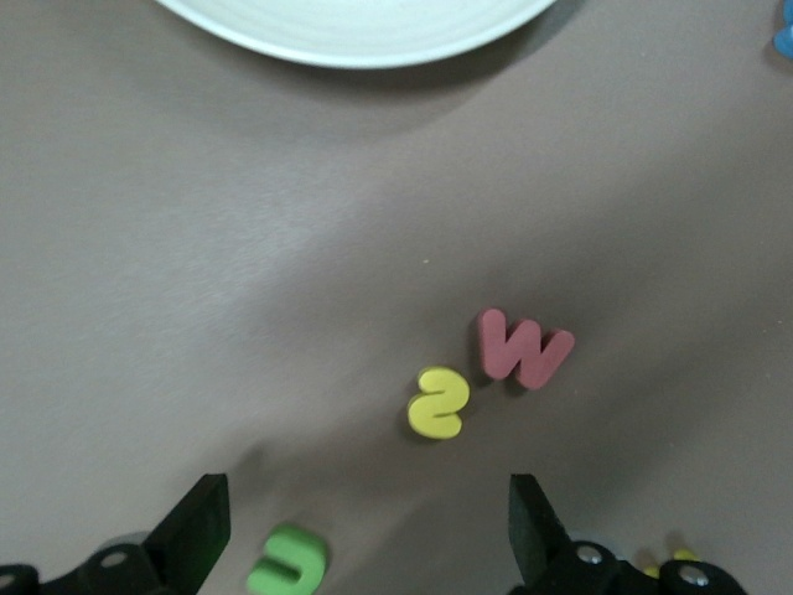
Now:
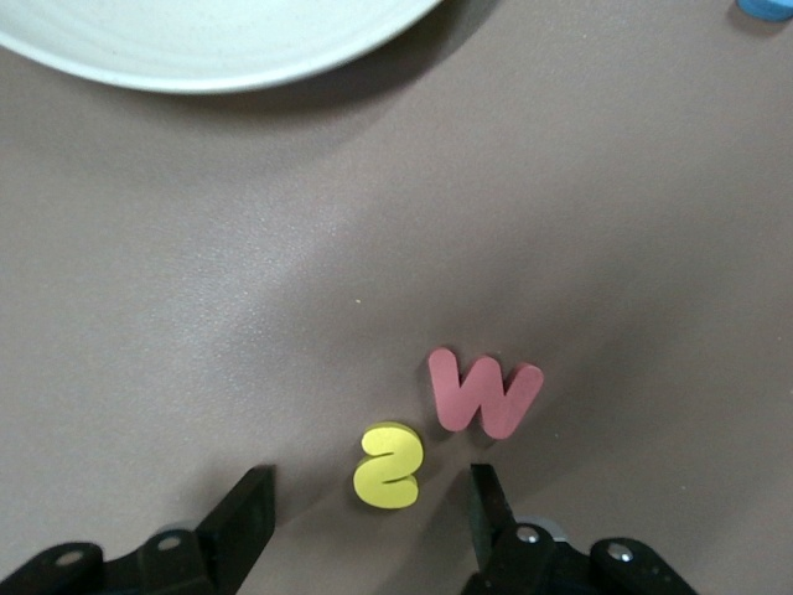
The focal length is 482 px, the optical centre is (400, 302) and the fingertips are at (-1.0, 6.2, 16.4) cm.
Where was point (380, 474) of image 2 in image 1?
[431, 409]
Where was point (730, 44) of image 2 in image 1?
[761, 77]
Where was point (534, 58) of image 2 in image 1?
[598, 68]
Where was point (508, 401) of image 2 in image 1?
[543, 358]
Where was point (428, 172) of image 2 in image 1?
[497, 157]
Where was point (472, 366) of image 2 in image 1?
[517, 326]
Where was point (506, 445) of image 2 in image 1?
[535, 395]
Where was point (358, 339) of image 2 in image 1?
[421, 294]
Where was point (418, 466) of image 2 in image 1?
[464, 405]
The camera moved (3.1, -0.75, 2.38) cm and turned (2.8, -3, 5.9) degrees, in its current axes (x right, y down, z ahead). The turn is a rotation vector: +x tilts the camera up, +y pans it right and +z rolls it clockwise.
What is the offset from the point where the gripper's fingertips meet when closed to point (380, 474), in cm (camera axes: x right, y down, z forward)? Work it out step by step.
Same point in image 1: (431, 409)
Lens distortion: small
Corrected for the turn = (431, 409) rotated by (-2.8, 3, -5.9) degrees = (469, 429)
Disparity in x = 469 − 380 = 89 px
Pixels from centre = 469 − 400 = 69 px
Depth = (focal length × move right − pixels from centre × move ahead) / disparity = (482 × 3.1 − 69 × 2.38) / 89 = (1494.2 − 164.22) / 89 = 1329.98 / 89 = 14.9 cm
Right of the camera = (x − centre x) × depth / focal length = (380 − 400) × 14.9 / 482 = -0.6 cm
Down from the camera = (y − centre y) × depth / focal length = (474 − 302) × 14.9 / 482 = 5.3 cm
From the fingertips = (right, down, depth) − fingertips = (-0.6, 5.3, 14.9) − (-1.0, 6.2, 16.4) = (0.4, -0.9, -1.5) cm
Between the fingers? maybe
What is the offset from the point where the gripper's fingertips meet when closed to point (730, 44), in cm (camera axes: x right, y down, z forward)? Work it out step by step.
Same point in image 1: (761, 77)
Lens distortion: small
Corrected for the turn = (761, 77) rotated by (-2.8, 3, -5.9) degrees = (768, 59)
Disparity in x = 768 − 730 = 38 px
Pixels from centre = 768 − 400 = 368 px
Depth = (focal length × move right − pixels from centre × move ahead) / disparity = (482 × 3.1 − 368 × 2.38) / 38 = (1494.2 − 875.84) / 38 = 618.36 / 38 = 16.3 cm
Right of the camera ≈ 11.3 cm
Down from the camera ≈ -8.9 cm
From the fingertips = (right, down, depth) − fingertips = (11.3, -8.9, 16.3) − (-1.0, 6.2, 16.4) = (12.3, -15.1, -0.1) cm
Between the fingers? no
